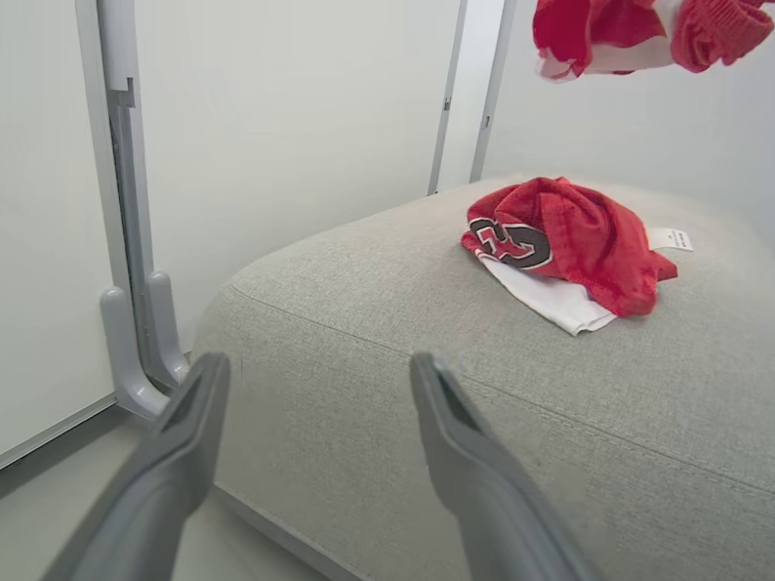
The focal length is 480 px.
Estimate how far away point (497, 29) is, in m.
1.21
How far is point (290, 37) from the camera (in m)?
0.77
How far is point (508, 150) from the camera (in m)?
1.32
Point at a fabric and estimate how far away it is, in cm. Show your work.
Position in the image: (550, 228)
Opposite edges: (557, 278), (594, 191)
Span in pixels = sqrt((594 - 557)^2 + (278 - 191)^2) = 95 px
Physical span ≈ 7.4 cm
Depth = focal length * physical span / span in pixels = 480 * 7.4 / 95 = 37.4 cm
